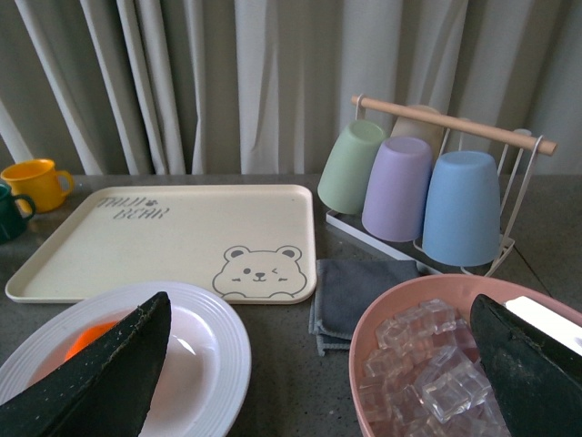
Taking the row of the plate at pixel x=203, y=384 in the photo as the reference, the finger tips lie above it.
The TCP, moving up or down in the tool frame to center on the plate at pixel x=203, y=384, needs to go 0.220 meters down.
